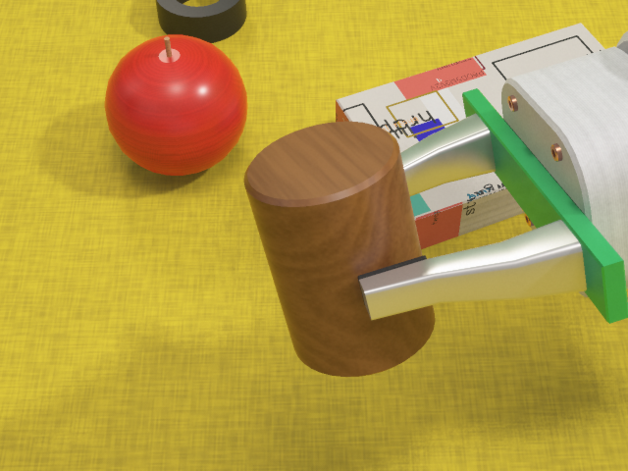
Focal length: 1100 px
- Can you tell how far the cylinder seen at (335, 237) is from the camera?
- 293 millimetres
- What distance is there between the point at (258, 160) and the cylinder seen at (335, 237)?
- 36 millimetres
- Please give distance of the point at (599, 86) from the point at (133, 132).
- 253 millimetres
